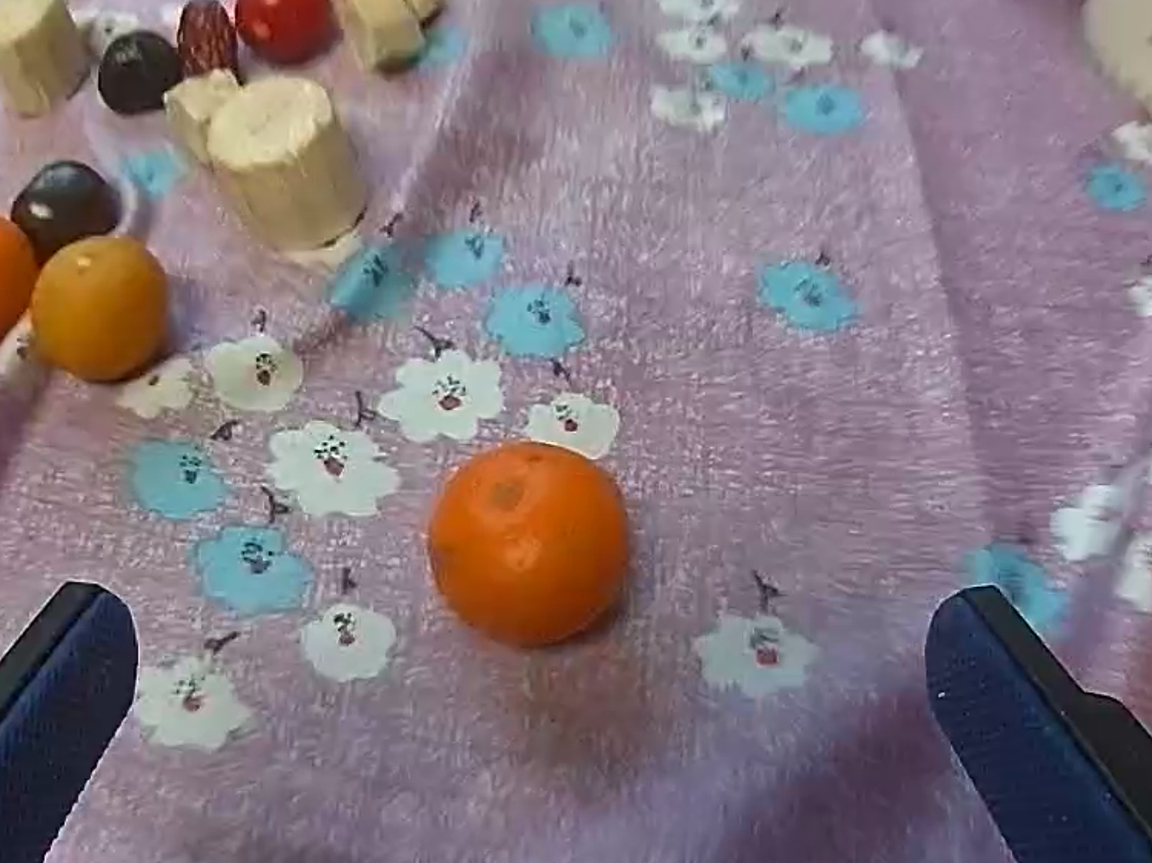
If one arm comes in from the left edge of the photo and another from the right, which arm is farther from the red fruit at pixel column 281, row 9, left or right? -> right
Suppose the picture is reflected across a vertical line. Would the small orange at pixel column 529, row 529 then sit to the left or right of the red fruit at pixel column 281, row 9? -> left
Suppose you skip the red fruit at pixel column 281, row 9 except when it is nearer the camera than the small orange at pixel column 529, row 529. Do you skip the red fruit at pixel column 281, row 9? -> yes
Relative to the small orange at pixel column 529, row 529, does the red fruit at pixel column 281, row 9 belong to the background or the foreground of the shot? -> the background
